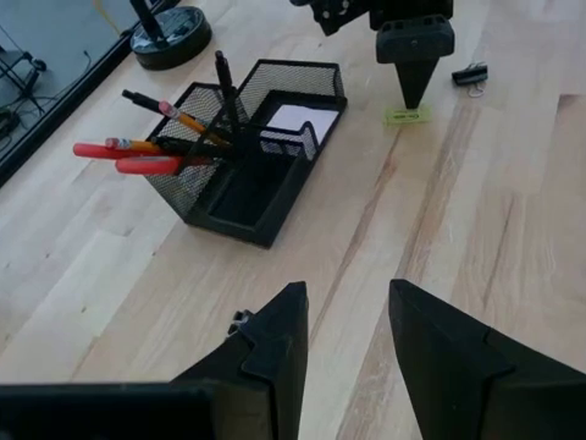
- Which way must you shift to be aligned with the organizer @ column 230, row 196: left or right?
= left
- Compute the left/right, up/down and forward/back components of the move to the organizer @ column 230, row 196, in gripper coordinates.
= left by 92 mm, then down by 57 mm, then forward by 298 mm
